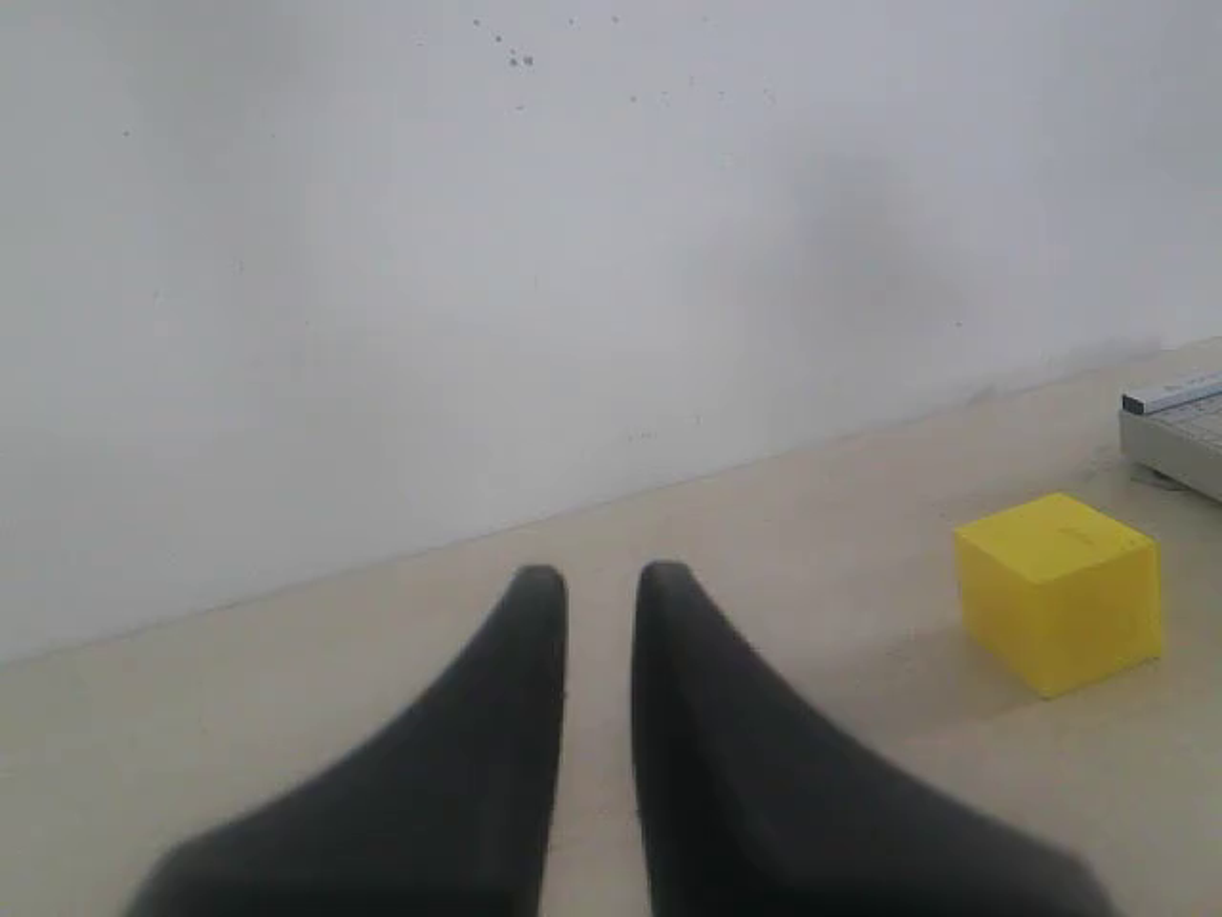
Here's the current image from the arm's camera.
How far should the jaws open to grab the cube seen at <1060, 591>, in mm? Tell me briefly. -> About 91 millimeters.
